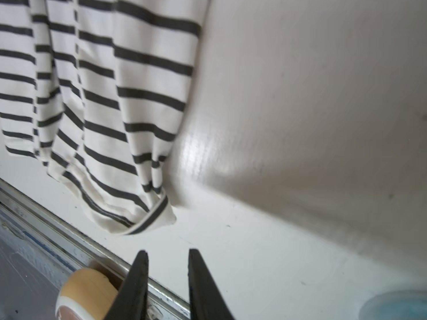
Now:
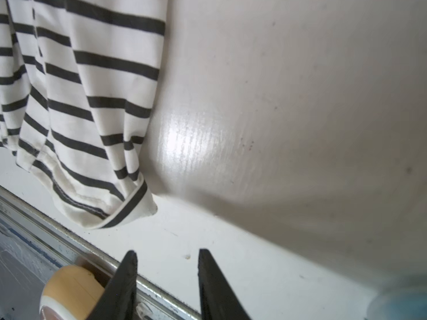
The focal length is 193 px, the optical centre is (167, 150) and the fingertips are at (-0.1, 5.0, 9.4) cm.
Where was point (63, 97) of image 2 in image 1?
[99, 120]
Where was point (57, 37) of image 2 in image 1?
[96, 69]
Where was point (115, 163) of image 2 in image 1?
[143, 179]
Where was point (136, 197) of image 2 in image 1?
[159, 208]
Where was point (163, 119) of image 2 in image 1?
[184, 141]
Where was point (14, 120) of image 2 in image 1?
[47, 134]
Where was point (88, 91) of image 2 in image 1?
[126, 119]
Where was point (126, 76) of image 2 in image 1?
[156, 105]
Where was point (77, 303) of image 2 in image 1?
[94, 304]
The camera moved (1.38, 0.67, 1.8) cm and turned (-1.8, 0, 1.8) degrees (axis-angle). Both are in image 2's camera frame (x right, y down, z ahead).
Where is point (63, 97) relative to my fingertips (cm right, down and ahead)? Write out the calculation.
In image 1: (99, 120)
Lens distortion: small
With the camera's turn undone = (99, 120) rotated by (1.8, 0, -1.8) degrees = (98, 116)
Parallax in x = 98 - 63 = 35 px
Pixels from centre = 98 - 167 = -69 px
Depth = (focal length * move right - pixels from centre * move ahead) / parallax = (193 * 1.38 - (-69) * 1.8) / 35 = (266.34 - (-124.2)) / 35 = 390.54 / 35 = 11.2 cm
Right of the camera: about -6.1 cm
Down from the camera: about -2.9 cm
From the fingertips = (right, down, depth) - fingertips = (-6.1, -2.9, 11.2) - (-0.1, 5.0, 9.4) = (-6.0, -7.9, 1.8) cm
Is that point where the fingertips would close? no
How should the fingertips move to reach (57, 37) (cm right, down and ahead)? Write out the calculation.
In image 1: (96, 69)
Lens distortion: small
With the camera's turn undone = (96, 69) rotated by (1.8, 0, -1.8) degrees = (92, 64)
Parallax in x = 92 - 57 = 35 px
Pixels from centre = 92 - 167 = -75 px
Depth = (focal length * move right - pixels from centre * move ahead) / parallax = (193 * 1.38 - (-75) * 1.8) / 35 = (266.34 - (-135)) / 35 = 401.34 / 35 = 11.5 cm
Right of the camera: about -6.6 cm
Down from the camera: about -6.4 cm
From the fingertips = (right, down, depth) - fingertips = (-6.6, -6.4, 11.5) - (-0.1, 5.0, 9.4) = (-6.5, -11.4, 2.1) cm
Is that point where the fingertips would close? no
